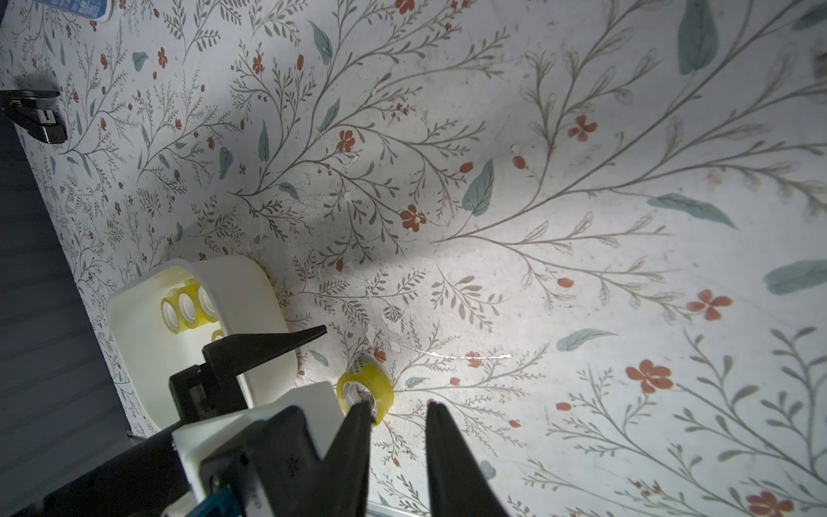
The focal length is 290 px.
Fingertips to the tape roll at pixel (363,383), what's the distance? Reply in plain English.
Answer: Something like 15.8 centimeters.
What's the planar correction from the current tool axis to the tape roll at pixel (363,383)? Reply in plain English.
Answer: You'd move 3.3 centimeters to the left and 11.1 centimeters down.
